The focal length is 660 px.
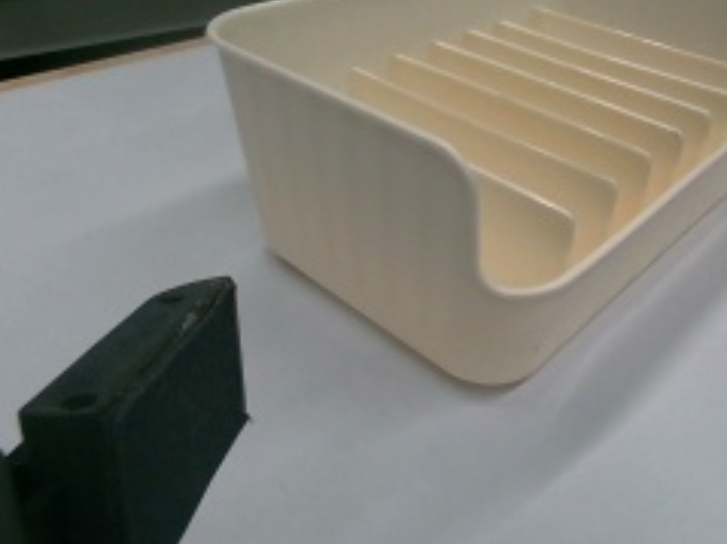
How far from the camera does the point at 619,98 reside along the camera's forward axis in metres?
0.278

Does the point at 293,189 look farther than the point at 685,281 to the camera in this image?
No

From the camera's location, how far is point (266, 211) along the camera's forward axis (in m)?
0.261

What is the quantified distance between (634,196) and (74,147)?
0.278m

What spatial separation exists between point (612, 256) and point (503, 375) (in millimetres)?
53

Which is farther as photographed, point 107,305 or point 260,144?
point 107,305

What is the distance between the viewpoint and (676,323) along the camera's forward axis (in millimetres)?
245

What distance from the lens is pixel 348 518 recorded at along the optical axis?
185mm

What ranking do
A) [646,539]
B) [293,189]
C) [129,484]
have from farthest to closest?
1. [293,189]
2. [646,539]
3. [129,484]

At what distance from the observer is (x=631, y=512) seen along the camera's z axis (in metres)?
0.183

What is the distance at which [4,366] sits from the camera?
23.6 cm

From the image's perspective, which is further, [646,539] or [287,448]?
[287,448]

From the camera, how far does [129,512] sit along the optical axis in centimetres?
6.6

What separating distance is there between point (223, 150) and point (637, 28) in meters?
0.224

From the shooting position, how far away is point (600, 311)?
25.0 cm

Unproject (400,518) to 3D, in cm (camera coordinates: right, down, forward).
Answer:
(1.1, 6.9, 18.5)

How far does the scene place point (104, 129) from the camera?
14.67 inches

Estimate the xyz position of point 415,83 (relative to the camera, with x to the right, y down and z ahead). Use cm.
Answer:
(2.3, -8.2, 28.8)

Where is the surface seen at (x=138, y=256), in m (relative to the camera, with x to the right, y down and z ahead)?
(-0.092, -0.006, 0.284)

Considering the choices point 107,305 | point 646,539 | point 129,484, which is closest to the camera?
point 129,484

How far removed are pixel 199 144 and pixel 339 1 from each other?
5.04 inches

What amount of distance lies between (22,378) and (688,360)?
0.760 feet

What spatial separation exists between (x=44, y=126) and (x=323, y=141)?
23.9 centimetres
